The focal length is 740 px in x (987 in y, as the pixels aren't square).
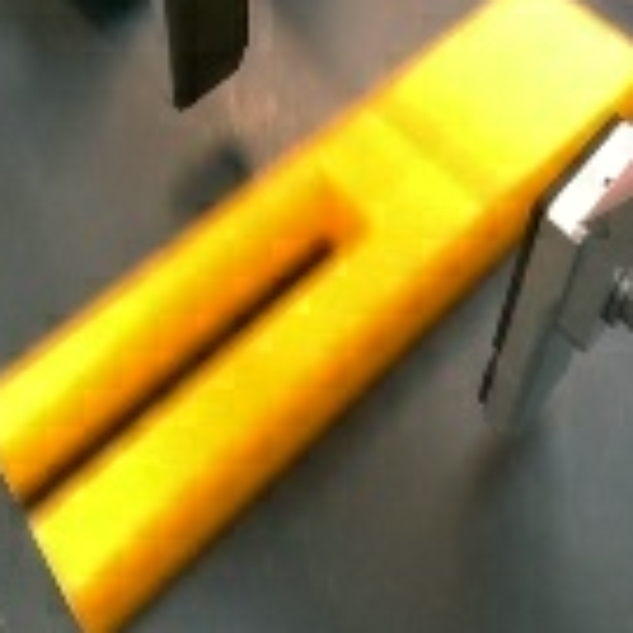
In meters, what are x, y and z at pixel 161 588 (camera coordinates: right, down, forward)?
(-0.027, 0.035, 0.124)

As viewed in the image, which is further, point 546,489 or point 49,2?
point 49,2

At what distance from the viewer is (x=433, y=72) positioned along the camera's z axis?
16.7cm

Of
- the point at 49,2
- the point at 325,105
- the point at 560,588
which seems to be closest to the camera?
the point at 560,588

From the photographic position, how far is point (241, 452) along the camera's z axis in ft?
0.40

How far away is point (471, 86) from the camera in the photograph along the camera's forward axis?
16.5 cm

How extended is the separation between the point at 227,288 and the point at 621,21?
129mm

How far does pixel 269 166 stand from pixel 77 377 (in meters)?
0.07

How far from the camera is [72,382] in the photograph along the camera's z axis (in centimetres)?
12.8

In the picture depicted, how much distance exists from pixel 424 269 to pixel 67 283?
0.247 ft

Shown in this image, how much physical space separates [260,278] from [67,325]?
41 mm

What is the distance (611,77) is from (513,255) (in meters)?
0.04

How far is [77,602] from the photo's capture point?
10.9cm

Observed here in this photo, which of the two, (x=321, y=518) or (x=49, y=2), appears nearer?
(x=321, y=518)

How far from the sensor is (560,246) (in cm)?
10.0

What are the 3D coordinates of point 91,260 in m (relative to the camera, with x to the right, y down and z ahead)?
(-0.049, -0.009, 0.159)

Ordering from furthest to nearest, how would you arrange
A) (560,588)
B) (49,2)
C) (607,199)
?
(49,2), (560,588), (607,199)

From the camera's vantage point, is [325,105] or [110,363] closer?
[110,363]

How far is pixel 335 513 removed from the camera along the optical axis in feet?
0.43

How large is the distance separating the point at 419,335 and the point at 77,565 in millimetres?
75

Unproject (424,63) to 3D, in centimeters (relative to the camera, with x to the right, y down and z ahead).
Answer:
(2.4, -4.3, 16.9)

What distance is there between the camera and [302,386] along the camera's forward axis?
0.419ft

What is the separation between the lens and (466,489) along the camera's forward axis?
133 mm
